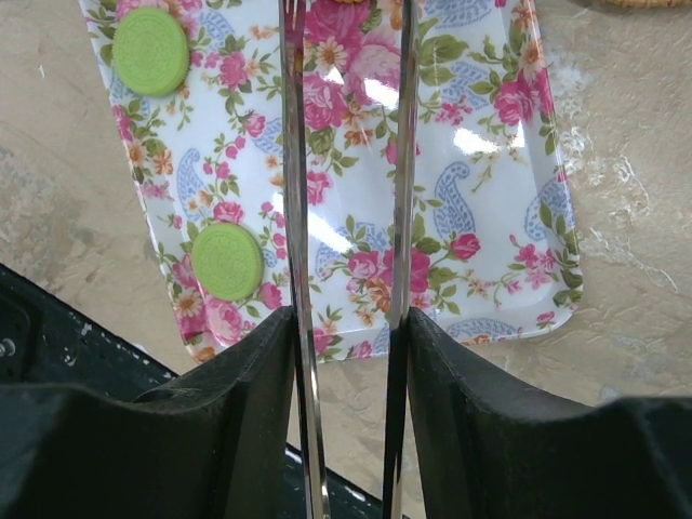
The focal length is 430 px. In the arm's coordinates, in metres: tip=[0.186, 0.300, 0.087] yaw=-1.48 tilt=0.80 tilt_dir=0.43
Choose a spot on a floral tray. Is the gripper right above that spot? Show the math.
Floral tray: pixel (495, 275)
Spot straight below the gripper: (397, 284)
Error right in the image ≈ 0.047 m
Error up in the image ≈ 0.006 m
Image right, in the arm's axes = (cos(yaw), sin(yaw)) = (cos(-1.48), sin(-1.48)) = (0.091, -0.996)
Image up, in the arm's axes = (-sin(yaw), cos(yaw)) = (0.996, 0.091)
Move = error right × image right + error up × image up = 0.047 × (0.091, -0.996) + 0.006 × (0.996, 0.091) = (0.010, -0.046) m
Goal = tip + move = (0.186, 0.300) + (0.010, -0.046) = (0.196, 0.254) m
Length of the move = √(0.010² + (-0.046)²) = 0.047 m
Lined up (within 0.02 m)? 0.047 ≥ 0.02, so no
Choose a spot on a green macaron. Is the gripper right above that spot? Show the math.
Green macaron: pixel (149, 43)
Spot straight below the gripper: (397, 284)
Error right in the image ≈ -0.130 m
Error up in the image ≈ 0.124 m
Image right, in the arm's axes = (cos(yaw), sin(yaw)) = (cos(-1.48), sin(-1.48)) = (0.091, -0.996)
Image up, in the arm's axes = (-sin(yaw), cos(yaw)) = (0.996, 0.091)
Move = error right × image right + error up × image up = -0.130 × (0.091, -0.996) + 0.124 × (0.996, 0.091) = (0.112, 0.141) m
Goal = tip + move = (0.186, 0.300) + (0.112, 0.141) = (0.298, 0.441) m
Length of the move = √(0.112² + 0.141²) = 0.180 m
Lined up (within 0.02 m)? 0.180 ≥ 0.02, so no
